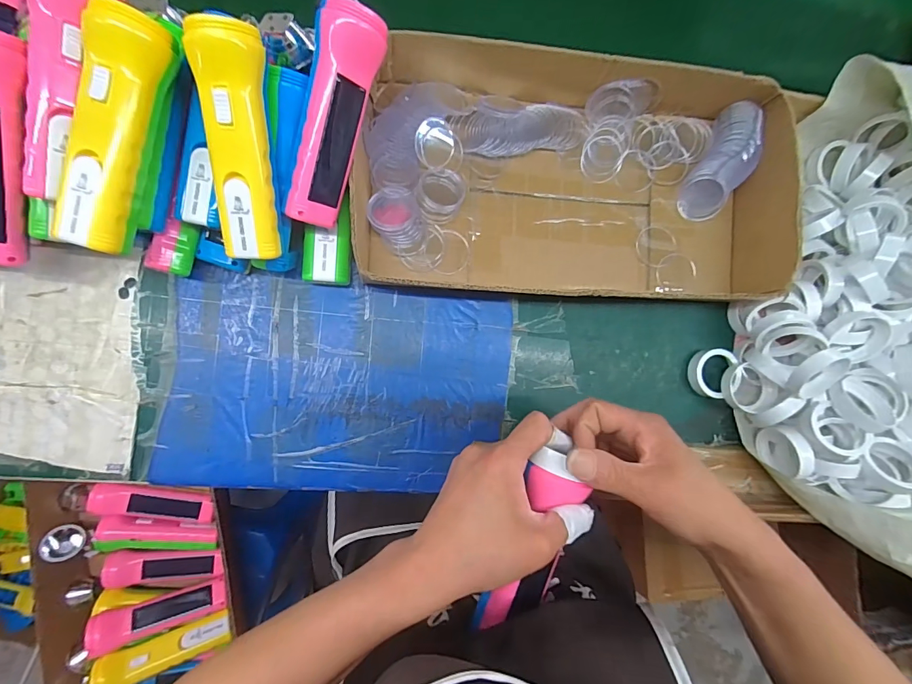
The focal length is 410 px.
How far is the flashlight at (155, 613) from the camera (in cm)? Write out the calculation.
Opposite edges: (83, 642), (226, 587)
Real span ≈ 21.2 cm
Span in the image = √((226 − 83)² + (642 − 587)²) = 153 px
Depth = focal length × real span / span in the image = 410 × 21.2 / 153 = 56.8 cm
